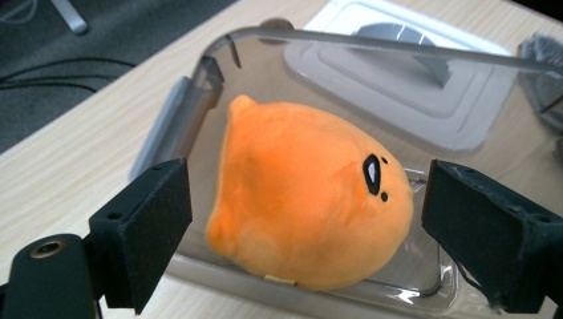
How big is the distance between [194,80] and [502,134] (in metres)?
0.31

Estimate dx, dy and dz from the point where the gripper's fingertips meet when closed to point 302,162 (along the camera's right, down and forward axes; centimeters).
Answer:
(0.2, -0.6, 5.1)

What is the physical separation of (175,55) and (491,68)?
0.34 meters

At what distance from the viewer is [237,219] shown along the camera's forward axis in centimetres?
16.8

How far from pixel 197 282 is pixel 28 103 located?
1404 millimetres

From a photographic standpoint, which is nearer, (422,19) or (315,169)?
(315,169)

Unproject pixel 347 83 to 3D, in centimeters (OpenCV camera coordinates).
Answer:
(7.7, -9.0, 33.8)

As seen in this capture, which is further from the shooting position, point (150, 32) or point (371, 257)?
point (150, 32)

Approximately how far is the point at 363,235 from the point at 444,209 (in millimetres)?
92

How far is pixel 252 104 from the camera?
20.6cm

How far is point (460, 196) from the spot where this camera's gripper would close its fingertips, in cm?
5.3

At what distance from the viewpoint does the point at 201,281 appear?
0.25m

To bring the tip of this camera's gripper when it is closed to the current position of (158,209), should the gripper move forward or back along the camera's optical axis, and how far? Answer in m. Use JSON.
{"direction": "back", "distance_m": 0.041}

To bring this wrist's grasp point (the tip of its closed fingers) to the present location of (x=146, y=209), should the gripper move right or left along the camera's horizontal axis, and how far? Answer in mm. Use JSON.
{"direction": "left", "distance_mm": 41}

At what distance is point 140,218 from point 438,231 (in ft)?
0.27

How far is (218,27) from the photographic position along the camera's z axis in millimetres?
395

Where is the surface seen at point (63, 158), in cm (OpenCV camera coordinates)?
(-23.8, -0.1, 31.1)

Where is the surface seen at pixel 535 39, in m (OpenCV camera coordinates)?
(0.304, -0.144, 0.343)

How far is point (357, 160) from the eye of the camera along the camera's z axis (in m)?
0.17

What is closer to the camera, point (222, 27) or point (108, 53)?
point (222, 27)

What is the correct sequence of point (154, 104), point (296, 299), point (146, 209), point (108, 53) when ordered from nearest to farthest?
point (146, 209) < point (296, 299) < point (154, 104) < point (108, 53)

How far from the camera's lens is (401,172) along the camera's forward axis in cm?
19.8

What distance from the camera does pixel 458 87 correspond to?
32.5 centimetres

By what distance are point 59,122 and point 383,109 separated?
0.37 meters

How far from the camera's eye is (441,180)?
3.24 inches

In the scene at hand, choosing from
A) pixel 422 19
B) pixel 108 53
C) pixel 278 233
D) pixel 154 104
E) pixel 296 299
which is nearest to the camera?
pixel 278 233

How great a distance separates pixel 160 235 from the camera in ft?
0.24
